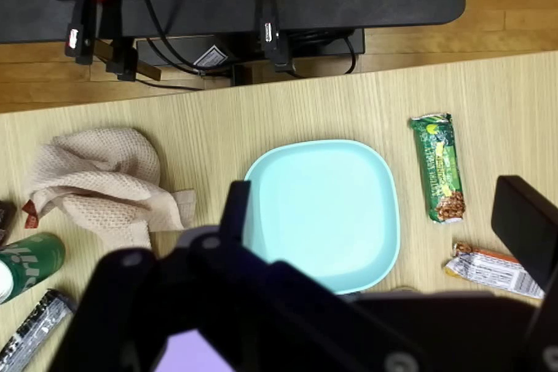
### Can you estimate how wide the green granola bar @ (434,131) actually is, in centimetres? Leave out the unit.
4.3

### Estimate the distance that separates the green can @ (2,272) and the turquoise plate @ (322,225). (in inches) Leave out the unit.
14.0

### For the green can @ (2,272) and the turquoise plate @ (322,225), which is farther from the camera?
turquoise plate

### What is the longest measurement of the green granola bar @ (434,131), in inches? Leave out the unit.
5.1

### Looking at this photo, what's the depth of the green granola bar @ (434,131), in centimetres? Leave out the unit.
53.1

